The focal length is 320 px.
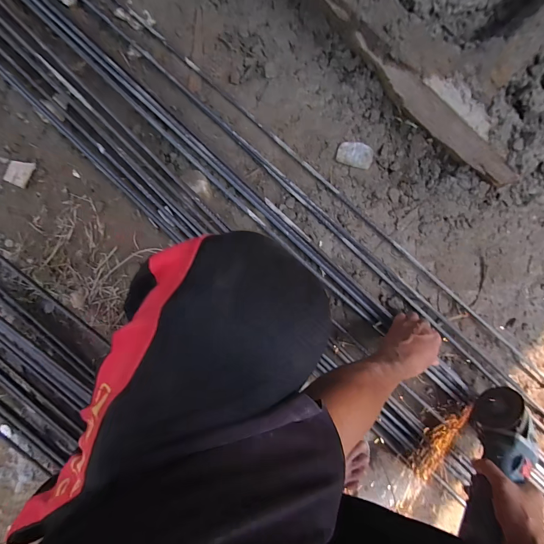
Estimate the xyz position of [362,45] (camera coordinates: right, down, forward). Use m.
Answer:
(0.164, -0.410, 0.571)

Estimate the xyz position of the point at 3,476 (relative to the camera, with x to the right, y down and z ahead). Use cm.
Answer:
(-51.5, 39.1, 60.5)

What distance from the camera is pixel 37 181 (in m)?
0.625

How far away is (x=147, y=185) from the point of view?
602mm

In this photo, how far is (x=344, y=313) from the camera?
0.616 metres

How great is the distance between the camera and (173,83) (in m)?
0.625

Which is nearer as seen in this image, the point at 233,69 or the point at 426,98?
the point at 426,98

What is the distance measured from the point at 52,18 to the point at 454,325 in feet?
3.247

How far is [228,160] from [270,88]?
0.541ft

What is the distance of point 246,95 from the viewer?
2.047ft

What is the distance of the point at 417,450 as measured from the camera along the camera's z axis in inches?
22.85

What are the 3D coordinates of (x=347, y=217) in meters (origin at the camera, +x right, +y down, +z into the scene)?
(0.149, -0.109, 0.626)

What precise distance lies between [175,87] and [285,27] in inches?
9.60

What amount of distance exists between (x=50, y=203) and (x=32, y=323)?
9.37 inches

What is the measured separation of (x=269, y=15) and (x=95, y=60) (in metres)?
0.349

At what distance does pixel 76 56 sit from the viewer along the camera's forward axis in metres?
0.619

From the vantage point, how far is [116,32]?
0.625 m

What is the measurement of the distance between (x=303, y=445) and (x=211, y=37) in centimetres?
73.1

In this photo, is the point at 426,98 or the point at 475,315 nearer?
the point at 426,98

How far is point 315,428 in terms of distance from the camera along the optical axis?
0.778ft
